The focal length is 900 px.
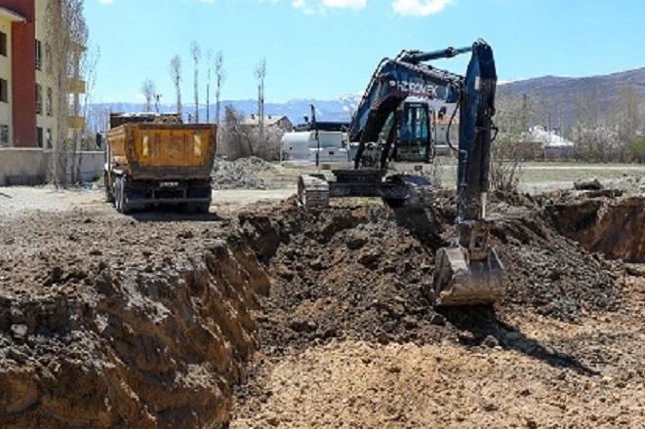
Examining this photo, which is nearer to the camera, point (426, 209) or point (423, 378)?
point (423, 378)

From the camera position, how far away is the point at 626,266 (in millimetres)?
17098

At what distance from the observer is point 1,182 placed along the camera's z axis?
2898 centimetres

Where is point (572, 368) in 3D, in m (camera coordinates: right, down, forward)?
(2.90, 1.80, 10.70)

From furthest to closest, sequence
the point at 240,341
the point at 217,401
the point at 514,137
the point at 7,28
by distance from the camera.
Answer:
the point at 7,28 → the point at 514,137 → the point at 240,341 → the point at 217,401

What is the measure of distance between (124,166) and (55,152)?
13503 millimetres

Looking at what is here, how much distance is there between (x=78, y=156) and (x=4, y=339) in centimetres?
2575

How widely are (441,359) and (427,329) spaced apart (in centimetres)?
83

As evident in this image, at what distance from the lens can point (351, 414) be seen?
9.07m

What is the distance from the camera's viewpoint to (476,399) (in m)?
9.52

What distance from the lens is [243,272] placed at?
12.5m

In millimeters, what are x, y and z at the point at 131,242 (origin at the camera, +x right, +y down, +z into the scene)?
(-2644, 384, 12308)

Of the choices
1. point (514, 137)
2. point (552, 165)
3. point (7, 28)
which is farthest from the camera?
point (552, 165)

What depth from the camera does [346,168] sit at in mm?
16451

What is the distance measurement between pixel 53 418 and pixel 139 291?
237cm

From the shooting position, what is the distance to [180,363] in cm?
899

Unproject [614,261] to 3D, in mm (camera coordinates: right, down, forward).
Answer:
(5497, 910, 17549)

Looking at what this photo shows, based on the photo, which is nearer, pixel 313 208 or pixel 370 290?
pixel 370 290

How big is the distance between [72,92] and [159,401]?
37444mm

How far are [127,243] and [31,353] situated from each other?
16.6 feet

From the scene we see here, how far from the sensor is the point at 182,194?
58.6 ft

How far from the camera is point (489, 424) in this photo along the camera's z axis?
29.0 ft

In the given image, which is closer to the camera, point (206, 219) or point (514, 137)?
point (206, 219)
